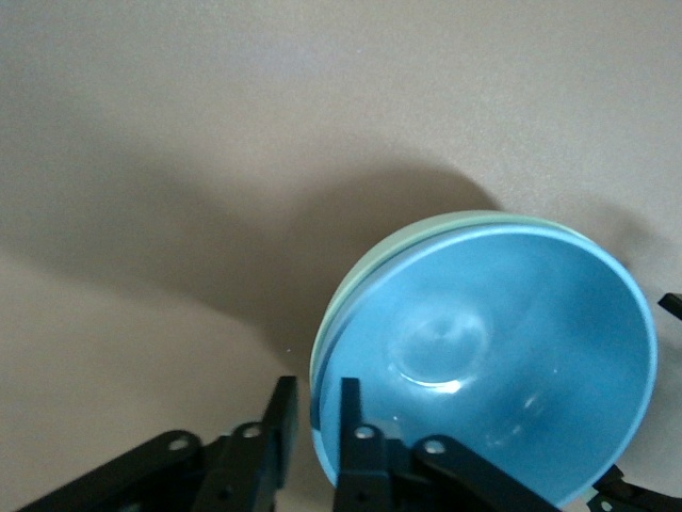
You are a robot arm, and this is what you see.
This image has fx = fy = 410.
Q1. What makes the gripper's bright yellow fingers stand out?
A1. The gripper's fingers are black, not yellow.

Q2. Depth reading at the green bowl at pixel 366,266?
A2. 5.5 in

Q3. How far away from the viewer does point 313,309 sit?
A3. 8.4 in

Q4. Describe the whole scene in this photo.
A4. A blue bowl sits nested in a pale green bowl on a plain, light greyish-beige surface. Black gripper parts reach in from the bottom and right edges, close to the bowls. Soft shadows spread across the surface to the left.

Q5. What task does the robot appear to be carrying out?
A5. It seems to be stacking or unstacking bowls.

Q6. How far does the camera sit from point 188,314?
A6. 8.3 in

